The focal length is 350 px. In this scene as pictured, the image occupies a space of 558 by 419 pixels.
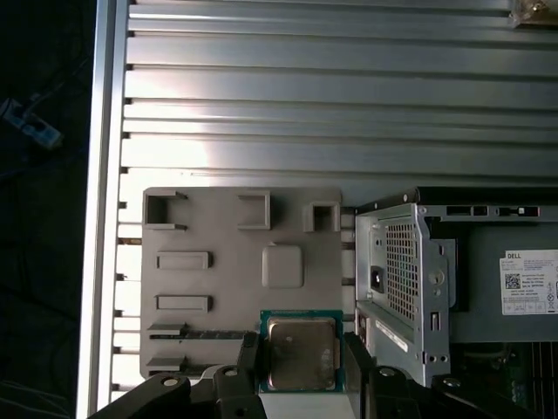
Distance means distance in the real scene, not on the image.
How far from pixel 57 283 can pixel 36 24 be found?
935mm

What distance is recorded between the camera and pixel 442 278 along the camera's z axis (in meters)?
0.213

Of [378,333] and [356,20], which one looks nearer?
[378,333]

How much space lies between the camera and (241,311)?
1.225ft

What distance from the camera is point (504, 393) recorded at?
36.3cm

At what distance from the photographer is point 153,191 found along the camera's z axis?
0.346 metres

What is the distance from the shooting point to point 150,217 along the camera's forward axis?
34.7 centimetres

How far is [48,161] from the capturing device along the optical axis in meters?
1.205

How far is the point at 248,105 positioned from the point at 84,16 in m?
1.232

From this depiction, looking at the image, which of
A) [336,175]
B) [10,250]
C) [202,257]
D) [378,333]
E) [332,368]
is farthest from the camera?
[10,250]

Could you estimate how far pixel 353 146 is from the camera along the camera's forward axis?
1.291ft

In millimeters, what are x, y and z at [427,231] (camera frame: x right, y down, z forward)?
(93, 11, 215)

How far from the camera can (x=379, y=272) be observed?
335 millimetres

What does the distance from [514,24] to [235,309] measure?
462 mm

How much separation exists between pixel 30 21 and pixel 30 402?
1350mm

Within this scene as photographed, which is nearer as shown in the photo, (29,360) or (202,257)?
(202,257)

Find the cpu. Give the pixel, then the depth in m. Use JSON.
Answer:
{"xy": [301, 351], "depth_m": 0.153}

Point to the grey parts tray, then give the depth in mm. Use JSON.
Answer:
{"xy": [227, 288], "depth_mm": 374}

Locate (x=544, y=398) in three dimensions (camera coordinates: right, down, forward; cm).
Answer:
(27.9, 19.3, 35.9)
